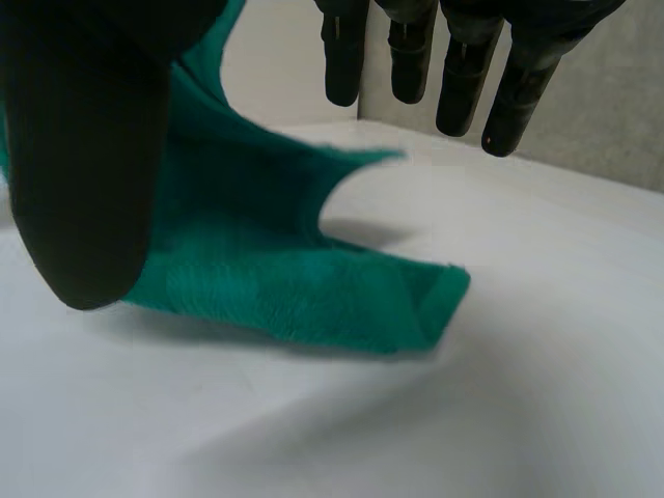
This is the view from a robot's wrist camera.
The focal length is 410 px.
Guess how far the spot at pixel (452,422) is from the lens. (in centimeters) Leave out the unit. -> 18.2
The spot at pixel (190,433) is how far from the camera, in centimeters? Leave out the unit. -> 17.2
At what distance from the camera does the spot at pixel (566,432) appear, in centimeters? Leave out the unit. -> 18.0
For the spot at pixel (593,82) and the spot at pixel (104,464), which is farther from the camera? -> spot at pixel (593,82)
Depth to the spot at pixel (292,412), please. (in centimeters) Leave out the unit. -> 18.4
Give me the depth of the spot at pixel (278,453). (in centimeters) Leave out the unit. -> 16.5
